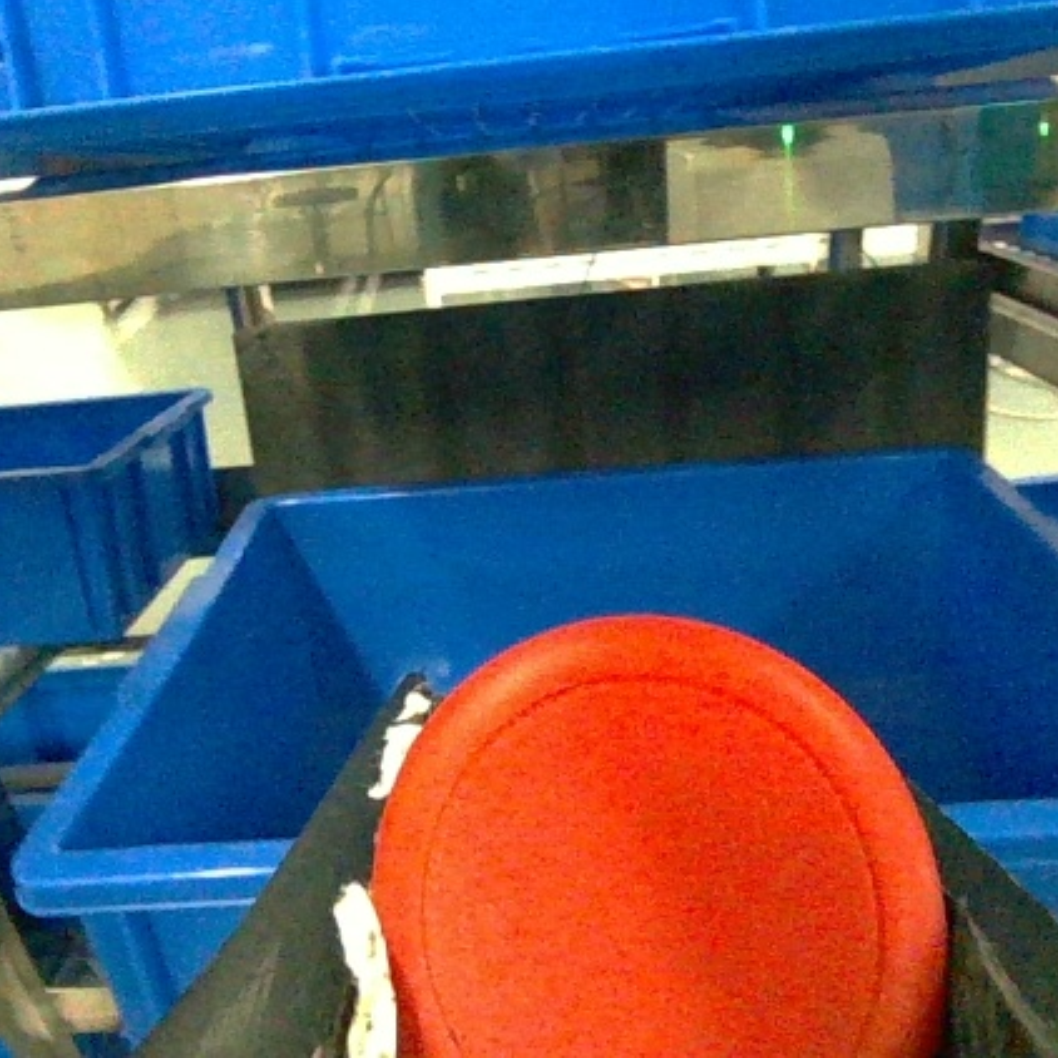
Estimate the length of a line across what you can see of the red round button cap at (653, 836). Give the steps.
Actual size ≈ 3.6 cm
Edges: (377, 836), (928, 836)
Size in pixels = 928 − 377 = 551 px
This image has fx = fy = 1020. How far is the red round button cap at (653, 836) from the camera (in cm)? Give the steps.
Depth = focal length × actual size / size in pixels = 1020 × 3.6 / 551 = 6.7 cm
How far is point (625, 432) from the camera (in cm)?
63.5
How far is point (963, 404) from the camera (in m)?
0.629
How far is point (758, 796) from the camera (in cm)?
8.0
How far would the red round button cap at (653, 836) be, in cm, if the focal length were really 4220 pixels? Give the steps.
Depth = focal length × actual size / size in pixels = 4220 × 3.6 / 551 = 27.6 cm
